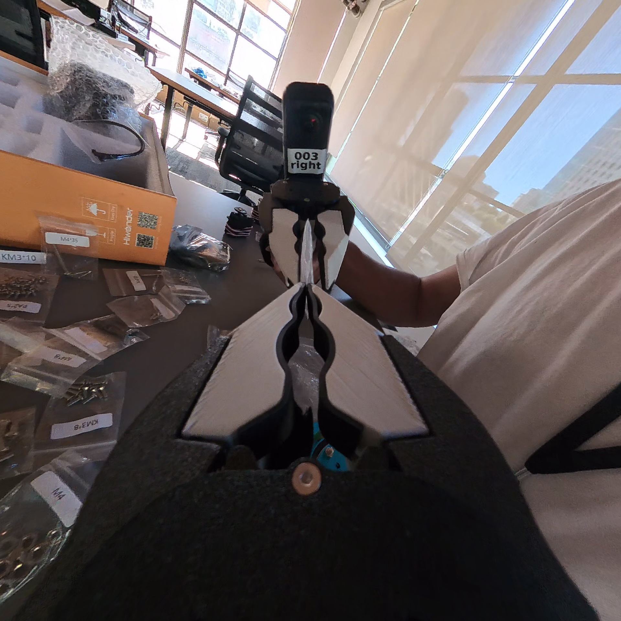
Which is at a greater distance from the camera, the orange box @ (84, 215) or the black servo @ (238, 225)?
=> black servo
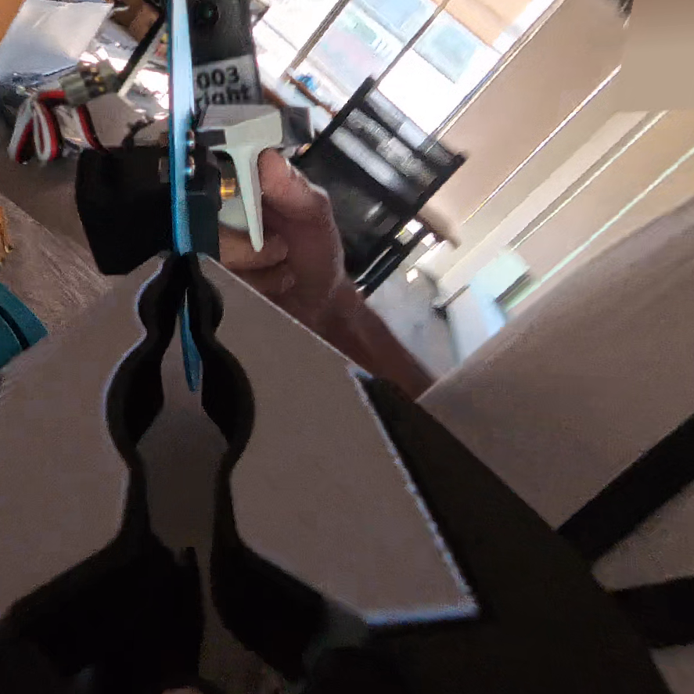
Which is at a greater distance from the camera, pixel (216, 358) or pixel (693, 135)?
=> pixel (693, 135)
